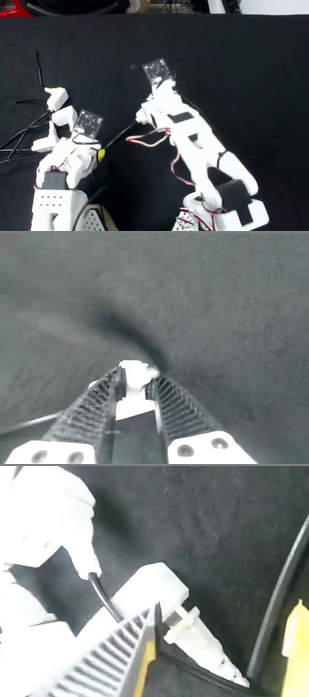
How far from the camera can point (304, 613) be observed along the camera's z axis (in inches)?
4.64

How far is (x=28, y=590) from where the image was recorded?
177 millimetres

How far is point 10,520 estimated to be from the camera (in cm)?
15.0

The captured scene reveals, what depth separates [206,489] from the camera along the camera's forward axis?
0.154 meters

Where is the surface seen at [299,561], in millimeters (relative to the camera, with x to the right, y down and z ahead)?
(61, -9, 141)

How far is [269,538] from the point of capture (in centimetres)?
14.5

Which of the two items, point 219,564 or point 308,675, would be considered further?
point 219,564

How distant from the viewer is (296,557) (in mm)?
142

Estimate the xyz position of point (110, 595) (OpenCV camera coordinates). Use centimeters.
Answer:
(-2.1, 0.7, 16.5)

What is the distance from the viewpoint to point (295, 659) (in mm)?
98

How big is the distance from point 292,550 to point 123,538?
0.254ft

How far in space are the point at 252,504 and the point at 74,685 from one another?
10.6 centimetres

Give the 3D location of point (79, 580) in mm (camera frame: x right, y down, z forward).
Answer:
(-37, -1, 170)

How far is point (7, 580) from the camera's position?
6.26 inches

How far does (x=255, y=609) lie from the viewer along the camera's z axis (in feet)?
0.476

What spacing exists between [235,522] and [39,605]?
0.097 meters

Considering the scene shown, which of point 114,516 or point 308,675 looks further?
point 114,516

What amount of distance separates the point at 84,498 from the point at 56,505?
17 mm

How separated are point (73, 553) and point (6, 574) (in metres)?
0.042
